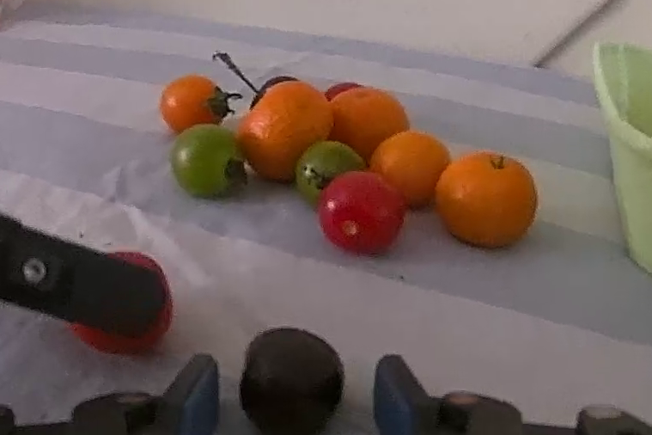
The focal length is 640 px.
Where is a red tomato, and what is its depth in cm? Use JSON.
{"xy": [362, 212], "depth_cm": 21.2}
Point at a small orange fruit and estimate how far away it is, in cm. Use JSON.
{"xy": [486, 192], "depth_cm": 21.6}
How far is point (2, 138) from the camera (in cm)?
30.9
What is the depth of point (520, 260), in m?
0.219
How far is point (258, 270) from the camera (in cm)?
21.6
